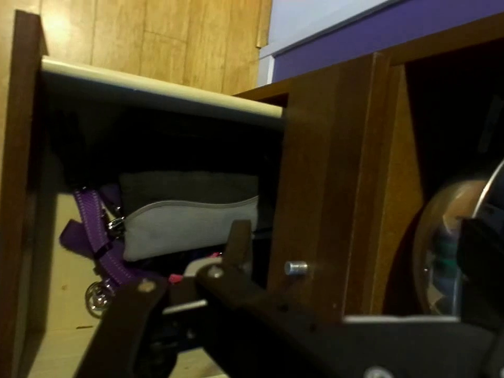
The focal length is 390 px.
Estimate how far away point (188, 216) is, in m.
0.454
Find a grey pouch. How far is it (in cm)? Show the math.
Location: (174, 226)
Endpoints: (124, 235), (257, 210)
Size in pixels = sqrt((257 - 124)^2 + (235 - 210)^2) = 135 px
Real size ≈ 15.8 cm
Distance from the camera = focal length * real size / size in pixels = 390 * 15.8 / 135 = 45.6 cm
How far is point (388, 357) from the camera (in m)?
0.076
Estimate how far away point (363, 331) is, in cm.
8.7
